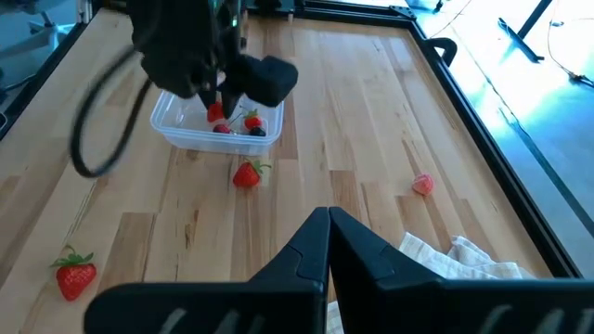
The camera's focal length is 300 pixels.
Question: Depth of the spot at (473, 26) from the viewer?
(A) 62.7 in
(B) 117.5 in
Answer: B

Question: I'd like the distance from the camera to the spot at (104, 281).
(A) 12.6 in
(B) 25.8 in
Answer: A

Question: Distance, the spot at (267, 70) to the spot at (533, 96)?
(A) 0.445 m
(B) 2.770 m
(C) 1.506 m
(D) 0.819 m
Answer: B

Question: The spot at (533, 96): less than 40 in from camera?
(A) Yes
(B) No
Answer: B

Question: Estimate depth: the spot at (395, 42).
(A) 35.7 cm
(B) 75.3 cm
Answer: B

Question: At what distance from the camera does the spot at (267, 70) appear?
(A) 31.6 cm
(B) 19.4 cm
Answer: A

